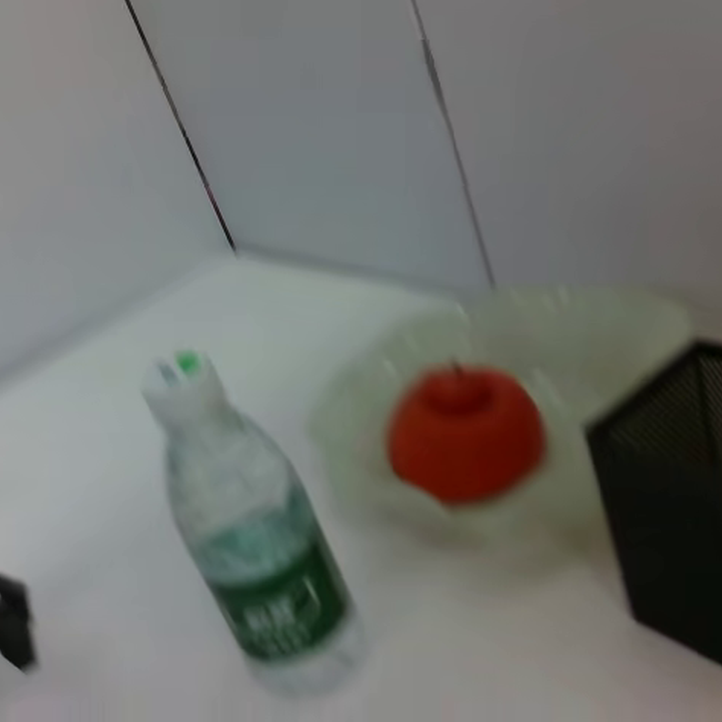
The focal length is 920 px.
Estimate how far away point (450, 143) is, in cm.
64.6
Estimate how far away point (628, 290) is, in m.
0.543
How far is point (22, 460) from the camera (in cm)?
76.4
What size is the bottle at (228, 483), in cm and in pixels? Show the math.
Physical size ≈ 17.2 cm
Opposite edges: (167, 361), (330, 687)
Size in pixels = √((330 − 167)² + (687 − 361)²) = 364 px
